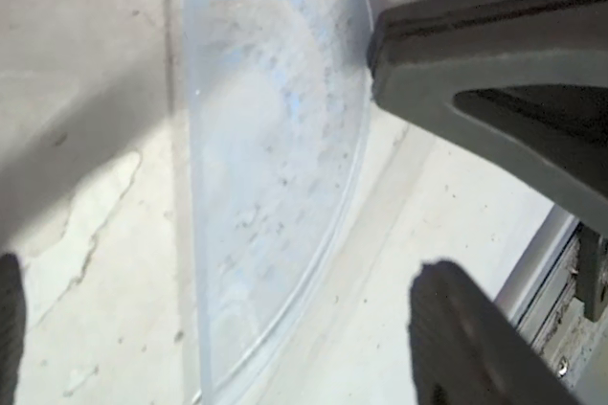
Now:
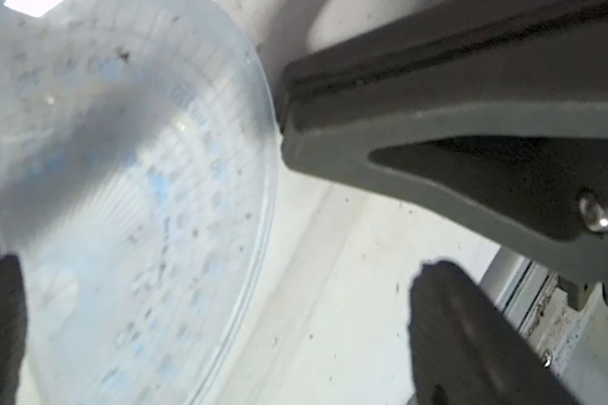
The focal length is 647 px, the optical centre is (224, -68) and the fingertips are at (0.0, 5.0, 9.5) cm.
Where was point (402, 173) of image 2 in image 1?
[483, 124]
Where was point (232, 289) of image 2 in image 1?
[324, 220]
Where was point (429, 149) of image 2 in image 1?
[507, 110]
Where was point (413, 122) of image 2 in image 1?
[498, 64]
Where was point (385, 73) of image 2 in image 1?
[474, 21]
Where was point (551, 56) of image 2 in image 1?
out of view
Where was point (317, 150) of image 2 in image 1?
[407, 86]
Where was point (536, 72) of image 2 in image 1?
out of view
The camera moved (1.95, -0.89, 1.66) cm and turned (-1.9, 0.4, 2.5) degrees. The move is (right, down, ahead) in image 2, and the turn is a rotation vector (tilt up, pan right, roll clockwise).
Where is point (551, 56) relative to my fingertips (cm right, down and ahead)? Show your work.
Same point in image 1: out of view, so can't triangulate
Estimated depth ≈ 11.4 cm
Right of the camera ≈ 5.8 cm
Down from the camera ≈ 2.0 cm
From the fingertips = (right, down, depth) − fingertips = (5.8, 2.0, 11.4) − (0.0, 5.0, 9.5) = (5.8, -3.0, 1.9) cm
Would the fingertips close on that exact spot? no
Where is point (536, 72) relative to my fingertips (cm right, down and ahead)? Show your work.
Same point in image 1: out of view, so can't triangulate
Estimated depth ≈ 11.3 cm
Right of the camera ≈ 5.5 cm
Down from the camera ≈ 2.3 cm
From the fingertips = (right, down, depth) − fingertips = (5.5, 2.3, 11.3) − (0.0, 5.0, 9.5) = (5.5, -2.7, 1.8) cm
Would the fingertips close on that exact spot? no
